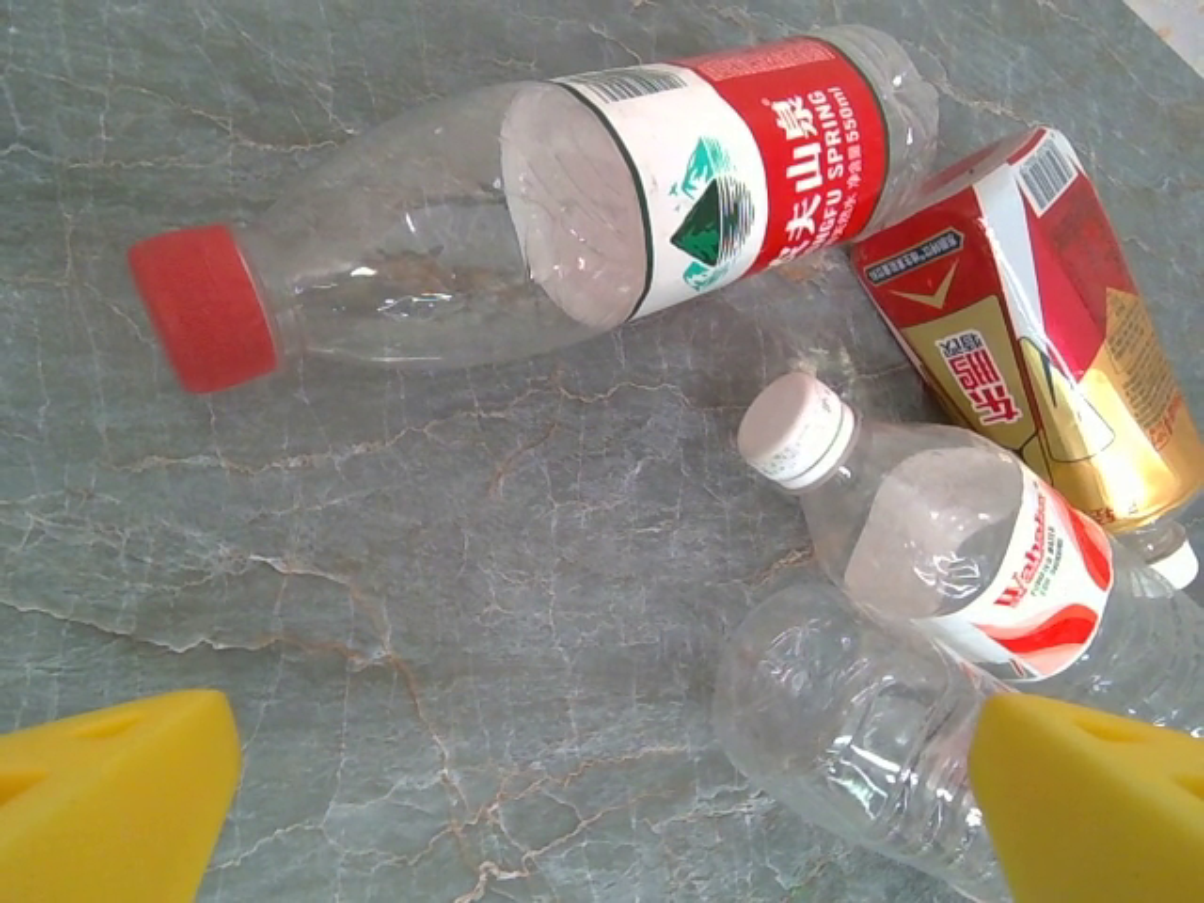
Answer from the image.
(1) Can I get the width of the red cap at (194, 283)?
Solution: 0.02 meters
(2) Do you know how wide the white cap at (796, 427) is?
Solution: 0.03 meters
(3) Can you estimate how long the red cap at (194, 283) is?
Solution: 0.03 meters
(4) What's the z-distance of the red cap at (194, 283) from the camera?
Solution: 0.14 meters
(5) Could you estimate how far the white cap at (796, 427) is from the camera?
Solution: 0.21 meters
(6) how wide the bottle at (508, 221) is?
Solution: 0.06 meters
(7) Find the depth of the bottle at (508, 221).
Solution: 0.16 meters
